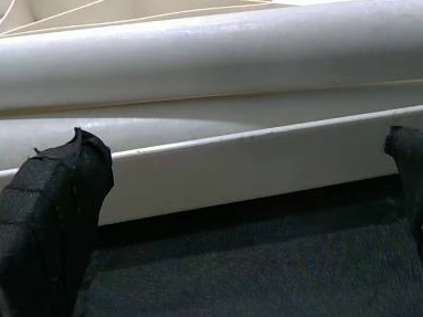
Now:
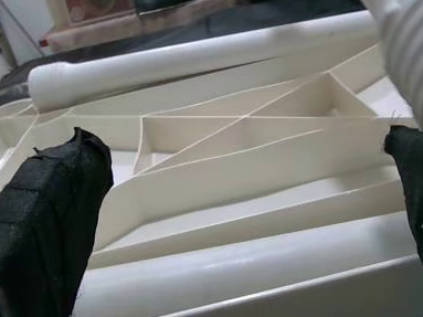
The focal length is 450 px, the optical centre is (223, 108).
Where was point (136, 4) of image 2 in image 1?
out of view
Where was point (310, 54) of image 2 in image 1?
out of view
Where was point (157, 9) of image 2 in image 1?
out of view
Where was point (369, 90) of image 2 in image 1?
out of view
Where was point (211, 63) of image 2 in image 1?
out of view
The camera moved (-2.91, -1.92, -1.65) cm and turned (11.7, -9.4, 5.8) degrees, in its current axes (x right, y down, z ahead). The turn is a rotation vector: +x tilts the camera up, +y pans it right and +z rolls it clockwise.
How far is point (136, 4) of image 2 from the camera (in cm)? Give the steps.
Match in image 1: out of view, so can't triangulate
Depth: about 106.4 cm
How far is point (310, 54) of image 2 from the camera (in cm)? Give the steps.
Match in image 1: out of view, so can't triangulate
Depth: about 42.1 cm
